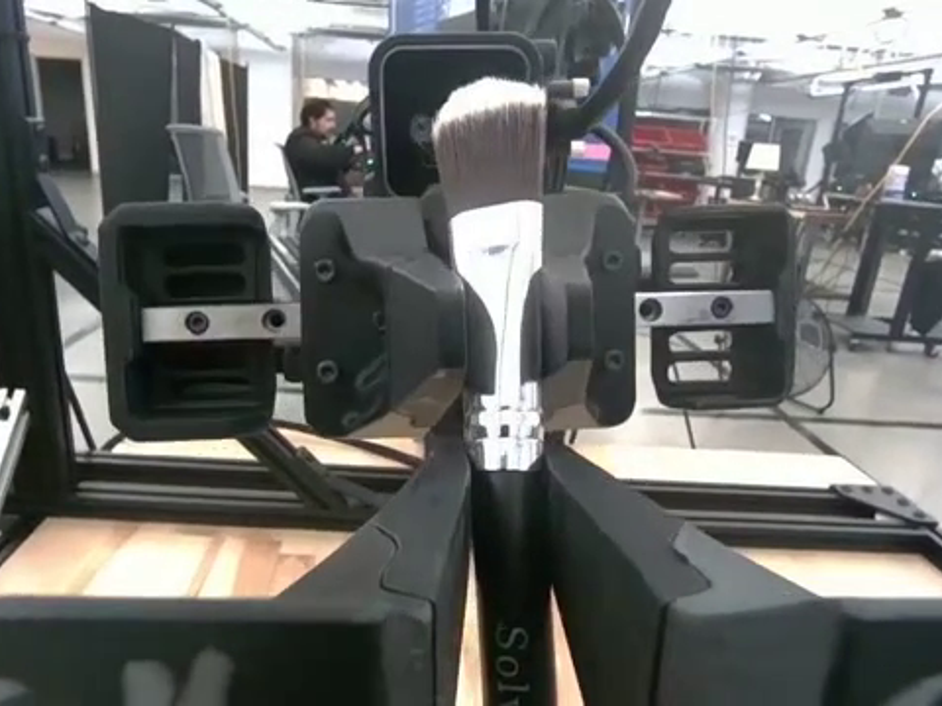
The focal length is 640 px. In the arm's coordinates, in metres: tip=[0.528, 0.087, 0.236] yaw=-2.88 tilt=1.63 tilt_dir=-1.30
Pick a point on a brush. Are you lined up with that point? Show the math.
Brush: at (493, 255)
Going straight down, the gripper lands at: (506, 464)
Gap right in the image: about -0.007 m
Gap up in the image: about 0.010 m
Image right, in the arm's axes = (cos(yaw), sin(yaw)) = (cos(-2.88), sin(-2.88)) = (-0.966, -0.259)
Image up, in the arm's axes = (-sin(yaw), cos(yaw)) = (0.259, -0.966)
Move = gap right * image right + gap up * image up = -0.007 * (-0.966, -0.259) + 0.010 * (0.259, -0.966) = (0.009, -0.008) m
Target = tip + move = (0.528, 0.087) + (0.009, -0.008) = (0.537, 0.079) m
Distance to move = sqrt(0.009^2 + (-0.008)^2) = 0.012 m
Lined up (within 0.02 m)? 0.012 < 0.02, so yes
